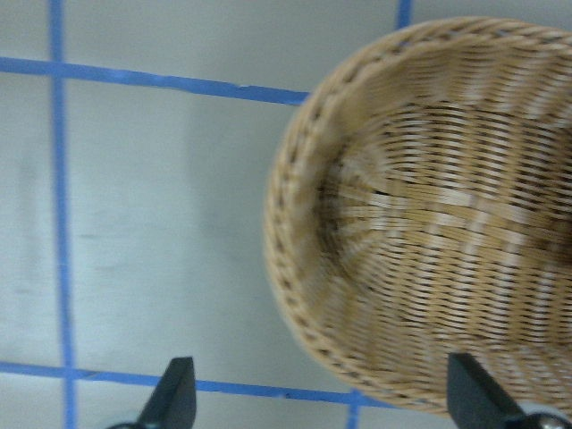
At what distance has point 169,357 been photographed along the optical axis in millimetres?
337

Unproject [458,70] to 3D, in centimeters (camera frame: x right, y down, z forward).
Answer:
(10.7, -9.1, 26.1)

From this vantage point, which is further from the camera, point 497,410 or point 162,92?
point 162,92

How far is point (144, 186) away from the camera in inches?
12.07

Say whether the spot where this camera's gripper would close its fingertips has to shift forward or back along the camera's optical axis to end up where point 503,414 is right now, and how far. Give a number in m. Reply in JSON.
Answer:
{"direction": "back", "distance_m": 0.051}

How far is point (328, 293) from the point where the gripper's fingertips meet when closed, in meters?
0.133

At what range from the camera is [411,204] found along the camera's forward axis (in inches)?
12.15

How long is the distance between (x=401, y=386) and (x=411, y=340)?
0.164ft

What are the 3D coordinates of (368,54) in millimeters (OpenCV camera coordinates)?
(45, -89, 232)

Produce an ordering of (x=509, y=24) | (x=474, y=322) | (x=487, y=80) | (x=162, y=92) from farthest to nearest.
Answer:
(x=474, y=322) → (x=162, y=92) → (x=487, y=80) → (x=509, y=24)

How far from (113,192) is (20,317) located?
5.11 inches

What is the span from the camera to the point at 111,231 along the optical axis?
313mm

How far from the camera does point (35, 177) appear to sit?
30.3 centimetres

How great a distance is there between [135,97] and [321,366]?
252mm

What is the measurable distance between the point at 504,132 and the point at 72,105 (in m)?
0.310

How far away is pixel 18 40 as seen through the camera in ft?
0.930

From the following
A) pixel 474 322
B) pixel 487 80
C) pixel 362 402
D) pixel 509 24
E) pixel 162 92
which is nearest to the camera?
pixel 509 24

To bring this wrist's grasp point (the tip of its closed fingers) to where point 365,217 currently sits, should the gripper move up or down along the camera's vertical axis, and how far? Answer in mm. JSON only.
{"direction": "up", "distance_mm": 55}

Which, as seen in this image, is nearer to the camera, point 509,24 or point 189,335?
point 509,24

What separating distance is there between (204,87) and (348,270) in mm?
171

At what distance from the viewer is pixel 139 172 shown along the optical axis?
0.999 feet

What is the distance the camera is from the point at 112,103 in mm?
294

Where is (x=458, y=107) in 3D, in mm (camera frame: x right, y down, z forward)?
(123, -77, 298)

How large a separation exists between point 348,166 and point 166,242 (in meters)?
0.148

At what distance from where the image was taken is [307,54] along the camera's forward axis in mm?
290

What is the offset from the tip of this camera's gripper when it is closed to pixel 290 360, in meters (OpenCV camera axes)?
(-0.009, 0.062, 0.180)

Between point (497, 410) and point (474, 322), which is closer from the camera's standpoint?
point (497, 410)
